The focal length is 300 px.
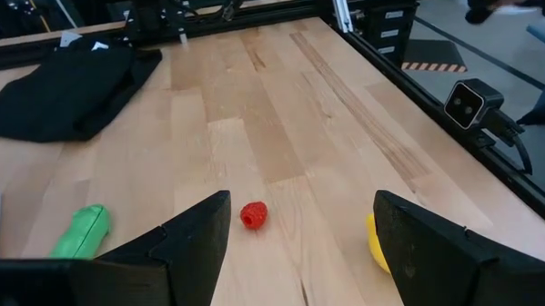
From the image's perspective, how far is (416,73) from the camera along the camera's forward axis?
2.034m

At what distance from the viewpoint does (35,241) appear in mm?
281

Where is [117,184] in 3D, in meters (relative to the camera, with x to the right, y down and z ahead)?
(-0.172, 0.035, 0.328)

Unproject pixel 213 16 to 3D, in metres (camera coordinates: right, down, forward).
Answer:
(-0.125, -0.288, 0.624)

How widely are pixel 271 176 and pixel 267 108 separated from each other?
128 mm

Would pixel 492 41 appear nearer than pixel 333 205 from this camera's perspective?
No

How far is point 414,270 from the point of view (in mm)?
80

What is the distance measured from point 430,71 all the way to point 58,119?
2.227m

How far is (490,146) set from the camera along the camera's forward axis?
0.323 m

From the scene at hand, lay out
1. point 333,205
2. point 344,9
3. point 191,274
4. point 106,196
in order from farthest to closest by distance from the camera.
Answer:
point 344,9 > point 106,196 > point 333,205 > point 191,274

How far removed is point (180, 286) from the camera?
0.065 m

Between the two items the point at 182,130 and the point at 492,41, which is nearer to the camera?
the point at 182,130

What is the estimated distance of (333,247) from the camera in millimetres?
256

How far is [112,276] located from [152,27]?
637 millimetres

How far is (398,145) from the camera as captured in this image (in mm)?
343

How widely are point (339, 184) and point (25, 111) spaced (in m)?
0.448

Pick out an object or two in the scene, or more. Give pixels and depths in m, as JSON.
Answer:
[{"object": "small red berry", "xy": [254, 213], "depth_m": 0.266}]

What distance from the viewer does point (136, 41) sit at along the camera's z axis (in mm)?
582
